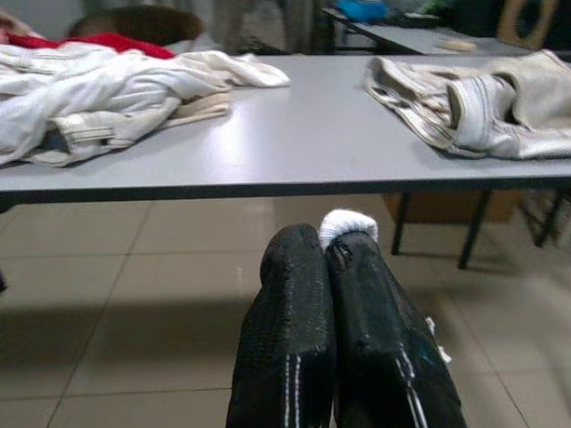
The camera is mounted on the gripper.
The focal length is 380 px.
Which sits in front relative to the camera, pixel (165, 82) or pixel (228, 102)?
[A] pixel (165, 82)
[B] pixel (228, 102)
A
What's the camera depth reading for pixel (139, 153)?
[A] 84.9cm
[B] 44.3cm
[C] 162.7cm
B
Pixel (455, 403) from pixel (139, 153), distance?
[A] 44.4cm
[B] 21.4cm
A
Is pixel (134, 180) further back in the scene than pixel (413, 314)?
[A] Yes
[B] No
A
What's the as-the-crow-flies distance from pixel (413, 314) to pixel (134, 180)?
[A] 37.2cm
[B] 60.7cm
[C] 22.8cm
A
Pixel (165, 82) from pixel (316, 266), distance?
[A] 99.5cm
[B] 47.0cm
B
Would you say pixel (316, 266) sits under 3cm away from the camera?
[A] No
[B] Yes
A
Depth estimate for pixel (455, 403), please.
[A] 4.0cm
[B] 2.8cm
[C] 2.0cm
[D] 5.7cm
D
